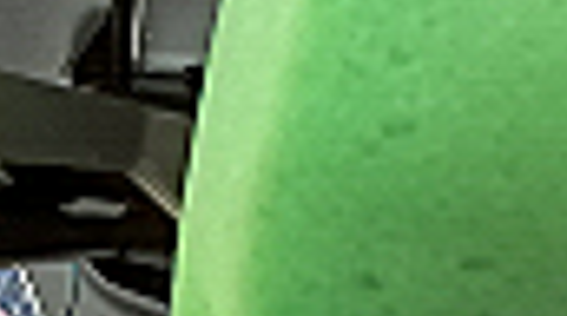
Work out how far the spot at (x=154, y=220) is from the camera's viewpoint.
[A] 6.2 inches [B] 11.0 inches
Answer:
[B] 11.0 inches
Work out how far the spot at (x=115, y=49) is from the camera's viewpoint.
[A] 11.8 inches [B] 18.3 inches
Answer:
[B] 18.3 inches
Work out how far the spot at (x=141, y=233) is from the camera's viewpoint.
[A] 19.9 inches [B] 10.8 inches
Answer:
[B] 10.8 inches
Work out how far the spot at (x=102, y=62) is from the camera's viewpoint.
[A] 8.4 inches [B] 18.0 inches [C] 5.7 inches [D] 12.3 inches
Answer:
[B] 18.0 inches
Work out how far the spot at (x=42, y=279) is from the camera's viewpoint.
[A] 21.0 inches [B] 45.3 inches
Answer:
[A] 21.0 inches
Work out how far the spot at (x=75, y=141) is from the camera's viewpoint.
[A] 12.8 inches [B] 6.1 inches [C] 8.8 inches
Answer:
[C] 8.8 inches
